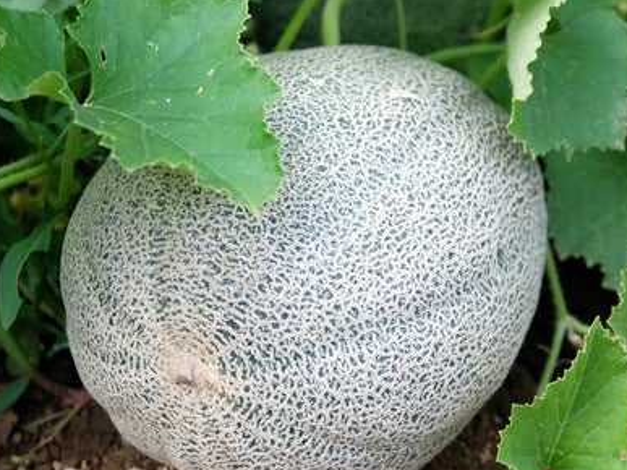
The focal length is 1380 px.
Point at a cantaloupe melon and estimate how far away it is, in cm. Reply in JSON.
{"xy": [315, 286], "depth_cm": 45.6}
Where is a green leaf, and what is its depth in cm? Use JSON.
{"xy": [179, 85], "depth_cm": 43.8}
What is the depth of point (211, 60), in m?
0.44
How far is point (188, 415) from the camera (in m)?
0.46
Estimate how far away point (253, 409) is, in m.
0.46
